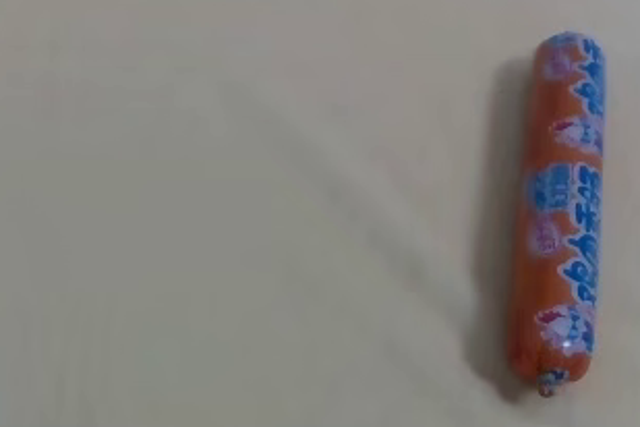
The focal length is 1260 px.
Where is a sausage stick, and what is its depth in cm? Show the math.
Location: (564, 206)
Endpoints: (518, 212), (599, 216)
Apparent span = √((599 − 518)² + (216 − 212)²) = 81 px
Physical span ≈ 2.7 cm
Depth = focal length × physical span / apparent span = 1260 × 2.7 / 81 = 42.0 cm
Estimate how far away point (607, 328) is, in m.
0.44
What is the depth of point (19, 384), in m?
0.42
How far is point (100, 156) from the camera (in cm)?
47.8
